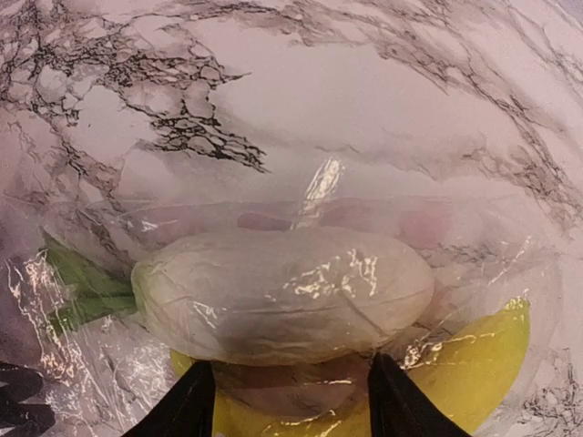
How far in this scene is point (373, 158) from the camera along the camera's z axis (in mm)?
158

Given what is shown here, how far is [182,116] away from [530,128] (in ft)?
0.735

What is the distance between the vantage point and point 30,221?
0.491 feet

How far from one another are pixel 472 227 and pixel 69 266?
22.7 centimetres

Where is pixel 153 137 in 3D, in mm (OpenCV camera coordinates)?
(-71, -42, 157)

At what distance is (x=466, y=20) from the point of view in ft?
0.568

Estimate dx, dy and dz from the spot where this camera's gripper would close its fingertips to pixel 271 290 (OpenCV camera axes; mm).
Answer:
(-7, -24, 19)

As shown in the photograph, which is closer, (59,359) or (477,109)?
(59,359)

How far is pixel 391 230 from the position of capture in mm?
154

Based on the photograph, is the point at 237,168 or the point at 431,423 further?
the point at 237,168

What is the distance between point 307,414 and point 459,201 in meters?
0.142

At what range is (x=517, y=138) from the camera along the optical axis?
0.533ft

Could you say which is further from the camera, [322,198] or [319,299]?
[322,198]

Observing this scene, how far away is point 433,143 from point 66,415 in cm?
27.7

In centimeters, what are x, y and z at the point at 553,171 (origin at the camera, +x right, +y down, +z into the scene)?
(18.6, -3.1, 16.1)

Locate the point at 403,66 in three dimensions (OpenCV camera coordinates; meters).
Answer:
(0.071, -0.090, 0.165)

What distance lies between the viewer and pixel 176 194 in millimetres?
154

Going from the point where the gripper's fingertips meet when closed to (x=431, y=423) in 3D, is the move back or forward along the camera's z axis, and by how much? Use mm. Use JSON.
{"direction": "back", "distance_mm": 39}

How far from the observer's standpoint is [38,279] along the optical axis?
14.5cm

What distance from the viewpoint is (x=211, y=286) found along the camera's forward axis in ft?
0.357

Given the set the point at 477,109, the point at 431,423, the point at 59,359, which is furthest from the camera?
the point at 477,109

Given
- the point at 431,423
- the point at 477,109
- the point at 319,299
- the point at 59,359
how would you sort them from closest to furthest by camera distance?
the point at 431,423 → the point at 319,299 → the point at 59,359 → the point at 477,109

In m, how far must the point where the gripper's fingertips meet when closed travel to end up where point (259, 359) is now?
0.024

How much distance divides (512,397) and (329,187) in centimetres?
18.3

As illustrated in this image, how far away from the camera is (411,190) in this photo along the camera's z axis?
0.156 meters

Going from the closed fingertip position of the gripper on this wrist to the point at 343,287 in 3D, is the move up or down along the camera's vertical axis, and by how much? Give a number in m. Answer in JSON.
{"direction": "up", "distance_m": 0.024}

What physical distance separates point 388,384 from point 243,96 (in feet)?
0.489
